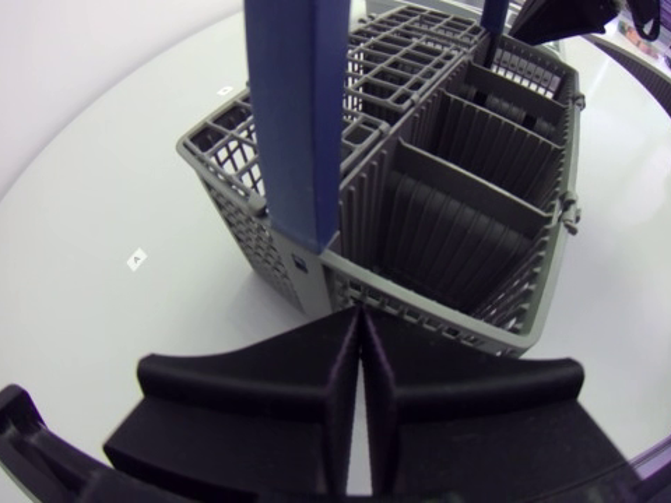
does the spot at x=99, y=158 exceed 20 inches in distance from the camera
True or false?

false

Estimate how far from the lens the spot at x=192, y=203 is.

Depth: 9.9 inches.

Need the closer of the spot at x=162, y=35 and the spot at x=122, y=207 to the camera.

It's the spot at x=122, y=207.

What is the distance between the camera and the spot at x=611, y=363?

I'd estimate 6.4 inches.

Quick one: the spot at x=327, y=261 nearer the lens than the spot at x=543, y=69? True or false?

true

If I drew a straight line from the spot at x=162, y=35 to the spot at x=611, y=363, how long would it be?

Close to 30.6 inches.

